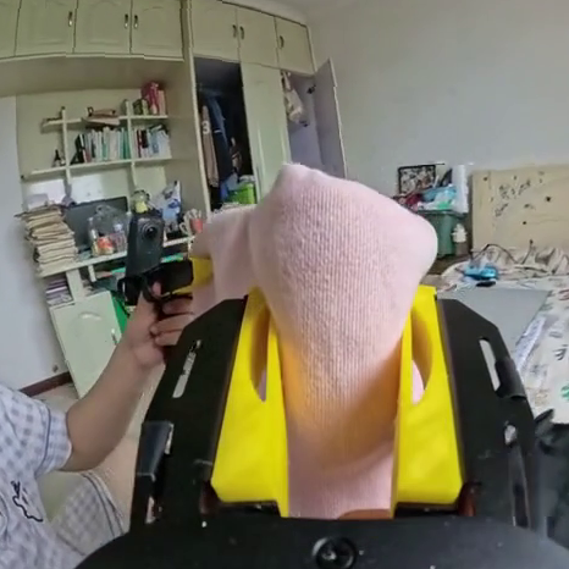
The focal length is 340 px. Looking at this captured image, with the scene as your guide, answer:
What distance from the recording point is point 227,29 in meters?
2.662

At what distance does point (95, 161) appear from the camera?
2637mm

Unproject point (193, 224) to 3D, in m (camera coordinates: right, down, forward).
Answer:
(-0.764, -0.501, 2.807)

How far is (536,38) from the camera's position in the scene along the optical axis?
169.0 cm

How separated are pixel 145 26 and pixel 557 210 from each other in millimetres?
3517

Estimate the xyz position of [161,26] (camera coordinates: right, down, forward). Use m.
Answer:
(-1.121, -2.168, 2.372)

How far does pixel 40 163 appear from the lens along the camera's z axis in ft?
8.026

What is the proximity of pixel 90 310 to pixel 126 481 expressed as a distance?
196.1 centimetres

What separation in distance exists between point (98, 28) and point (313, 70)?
86.49 inches

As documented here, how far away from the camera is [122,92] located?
9.253ft

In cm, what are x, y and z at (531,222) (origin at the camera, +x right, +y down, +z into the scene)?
(176.0, -45.9, 202.2)

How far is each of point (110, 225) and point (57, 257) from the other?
0.510 meters

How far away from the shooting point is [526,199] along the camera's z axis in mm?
2037

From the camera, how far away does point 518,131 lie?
202.2 cm

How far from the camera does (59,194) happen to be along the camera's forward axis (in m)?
2.567

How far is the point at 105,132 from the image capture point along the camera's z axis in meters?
2.643
